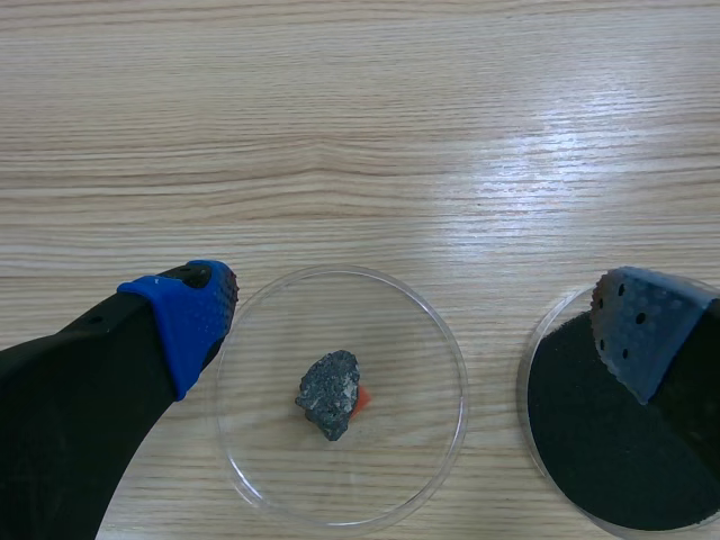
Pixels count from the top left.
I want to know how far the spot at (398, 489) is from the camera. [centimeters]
15.6 centimeters.
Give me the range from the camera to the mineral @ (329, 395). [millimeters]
150 millimeters.
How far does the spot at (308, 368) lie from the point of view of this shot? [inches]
6.5 inches.
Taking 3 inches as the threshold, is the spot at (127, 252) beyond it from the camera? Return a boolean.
True
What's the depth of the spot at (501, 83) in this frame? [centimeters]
17.8 centimeters.
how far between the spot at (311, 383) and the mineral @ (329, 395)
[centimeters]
0.8 centimeters.
